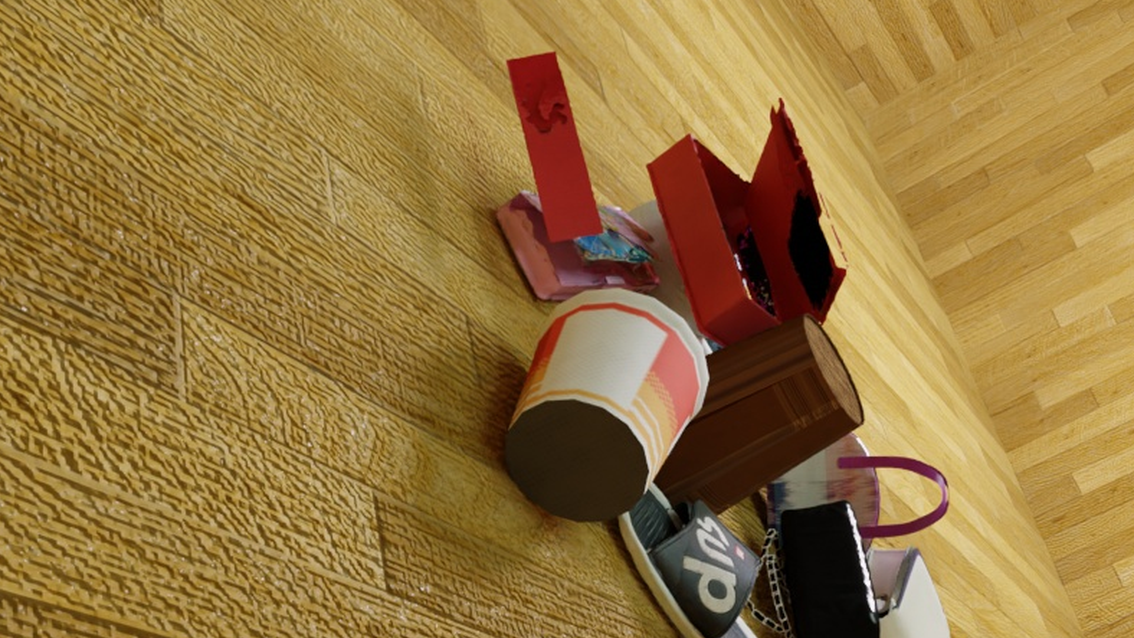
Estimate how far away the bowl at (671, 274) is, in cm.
129.2
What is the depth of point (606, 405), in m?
0.82
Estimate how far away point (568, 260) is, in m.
1.08
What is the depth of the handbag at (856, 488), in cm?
126.8
